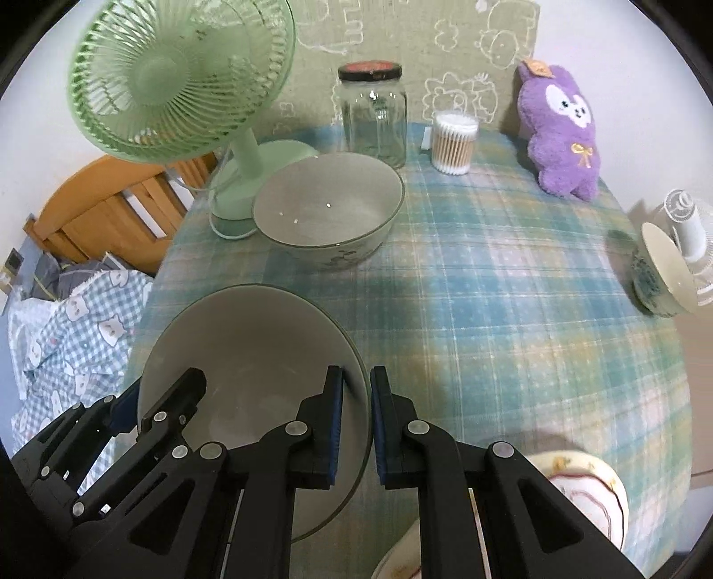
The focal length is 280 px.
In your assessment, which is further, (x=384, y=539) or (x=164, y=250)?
(x=164, y=250)

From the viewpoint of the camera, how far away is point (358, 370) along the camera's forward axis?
106mm

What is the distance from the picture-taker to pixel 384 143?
282 millimetres

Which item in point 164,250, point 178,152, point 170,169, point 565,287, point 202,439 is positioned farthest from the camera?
point 164,250

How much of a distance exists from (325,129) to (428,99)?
0.175 m

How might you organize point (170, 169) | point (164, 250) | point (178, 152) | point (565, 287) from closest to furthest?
point (178, 152), point (565, 287), point (170, 169), point (164, 250)

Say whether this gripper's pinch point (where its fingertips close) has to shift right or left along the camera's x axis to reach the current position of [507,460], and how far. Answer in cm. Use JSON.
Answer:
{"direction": "right", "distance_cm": 4.2}

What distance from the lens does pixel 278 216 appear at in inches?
8.96

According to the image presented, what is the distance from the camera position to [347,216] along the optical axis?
10.04 inches

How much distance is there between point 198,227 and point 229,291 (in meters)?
0.254

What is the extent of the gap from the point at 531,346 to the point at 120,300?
86.6cm

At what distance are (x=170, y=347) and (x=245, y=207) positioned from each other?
0.230 metres

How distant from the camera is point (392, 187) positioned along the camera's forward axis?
0.691 ft

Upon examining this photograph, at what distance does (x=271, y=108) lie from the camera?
1.142 ft

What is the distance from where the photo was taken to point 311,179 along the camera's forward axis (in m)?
0.243

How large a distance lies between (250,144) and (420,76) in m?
0.269

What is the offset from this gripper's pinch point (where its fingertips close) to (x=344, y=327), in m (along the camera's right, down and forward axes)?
(-0.009, -0.018, 0.098)

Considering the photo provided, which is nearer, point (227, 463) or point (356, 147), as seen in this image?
point (227, 463)

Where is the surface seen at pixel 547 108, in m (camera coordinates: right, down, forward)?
(0.258, -0.264, 0.227)

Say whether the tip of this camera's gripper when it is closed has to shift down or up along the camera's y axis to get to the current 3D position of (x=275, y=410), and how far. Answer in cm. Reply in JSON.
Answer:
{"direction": "down", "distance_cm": 2.9}

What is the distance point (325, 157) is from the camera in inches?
9.39

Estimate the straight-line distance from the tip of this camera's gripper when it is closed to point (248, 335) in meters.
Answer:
0.065

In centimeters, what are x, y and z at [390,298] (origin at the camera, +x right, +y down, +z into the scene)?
(3.1, -0.6, 23.6)

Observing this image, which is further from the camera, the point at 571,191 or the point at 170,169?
the point at 170,169

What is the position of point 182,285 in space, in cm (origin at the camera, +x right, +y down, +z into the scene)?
(-19.8, -2.3, 27.1)

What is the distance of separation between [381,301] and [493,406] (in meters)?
0.128

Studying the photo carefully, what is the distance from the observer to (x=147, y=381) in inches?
4.60
